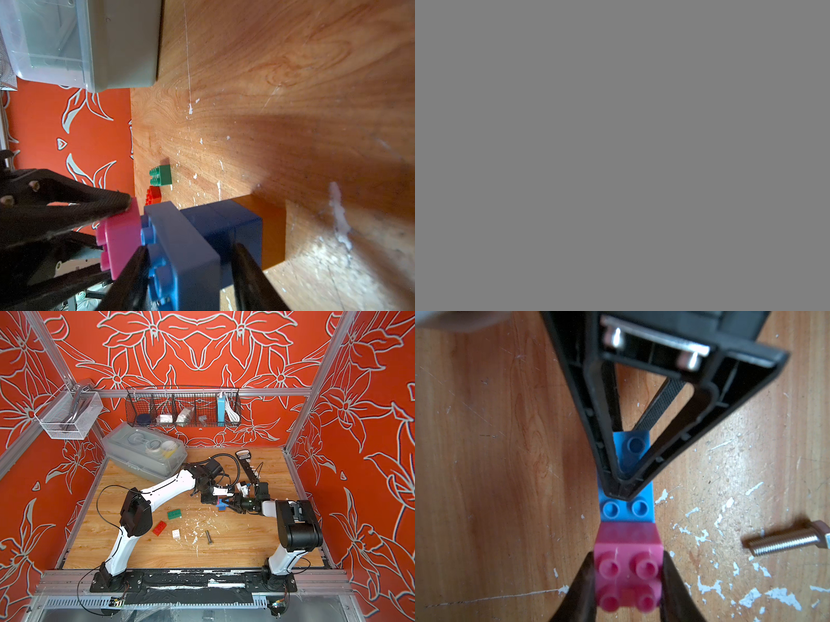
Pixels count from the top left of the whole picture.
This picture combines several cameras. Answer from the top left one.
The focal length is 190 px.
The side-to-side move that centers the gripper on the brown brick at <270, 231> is 5 cm to the right.
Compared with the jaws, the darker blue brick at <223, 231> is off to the right.
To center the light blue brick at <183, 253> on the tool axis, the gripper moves 0 cm to the left and 2 cm up.
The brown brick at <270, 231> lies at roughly 11 cm from the camera.
